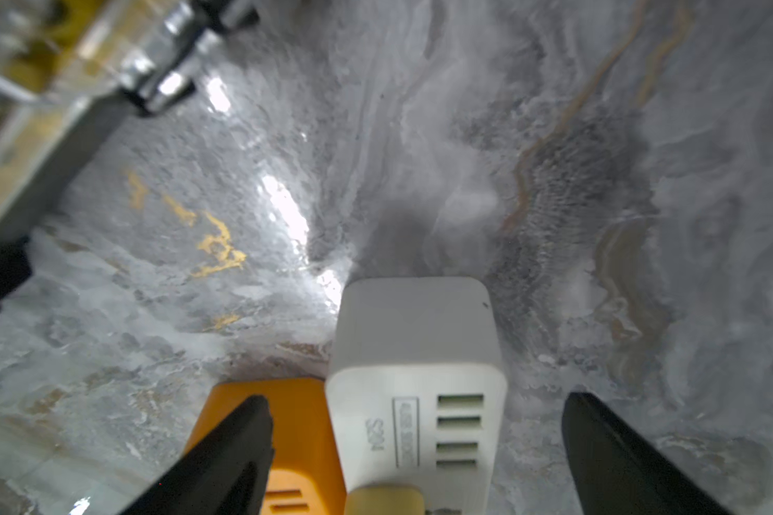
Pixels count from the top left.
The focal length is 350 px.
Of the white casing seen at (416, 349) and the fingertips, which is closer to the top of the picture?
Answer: The white casing seen at (416, 349).
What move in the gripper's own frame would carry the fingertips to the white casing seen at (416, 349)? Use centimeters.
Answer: 0.1 cm to the left / 1.8 cm up / 0.5 cm forward.
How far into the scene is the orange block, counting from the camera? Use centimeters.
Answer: 11.5 cm.
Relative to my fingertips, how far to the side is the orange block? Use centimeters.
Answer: 3.8 cm to the left.
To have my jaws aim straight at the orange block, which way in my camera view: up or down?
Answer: Down.
